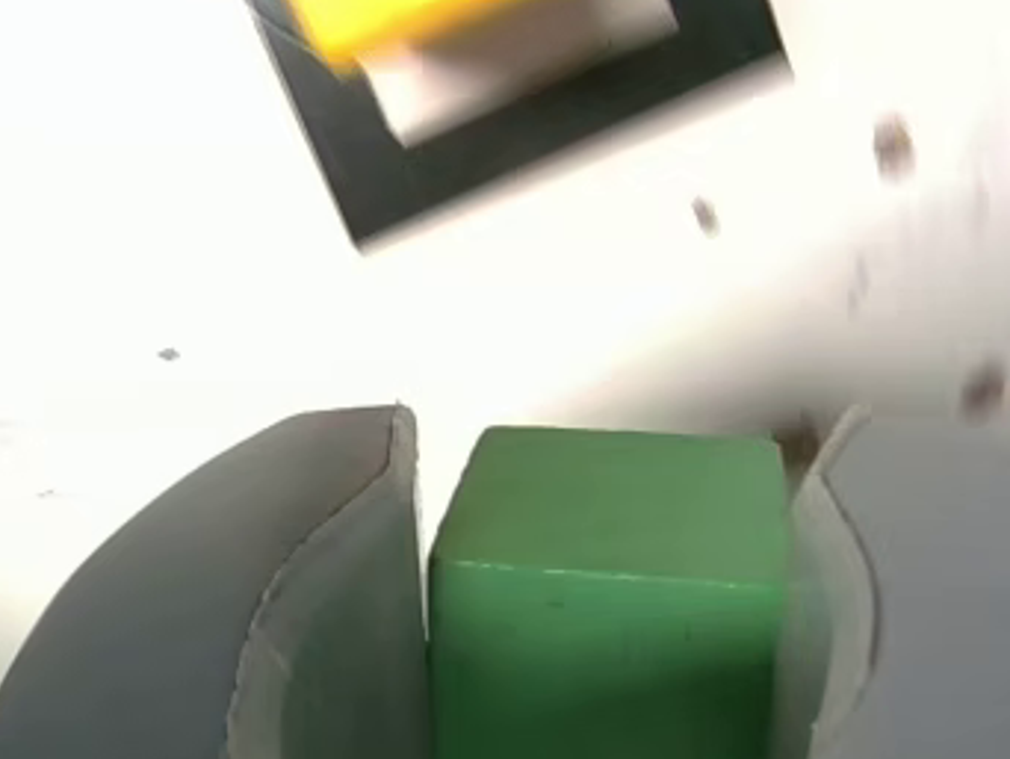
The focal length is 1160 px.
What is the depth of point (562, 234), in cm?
24.9
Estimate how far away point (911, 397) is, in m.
0.249
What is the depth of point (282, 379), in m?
0.273
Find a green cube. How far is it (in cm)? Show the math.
Pixel: (636, 671)
Opposite edges: (432, 636), (772, 651)
Size in the image = sqrt((772 - 432)^2 + (651 - 636)^2) = 340 px
True size: about 3.3 cm
Distance from the camera = focal length * true size / size in the image = 1160 * 3.3 / 340 = 11.3 cm
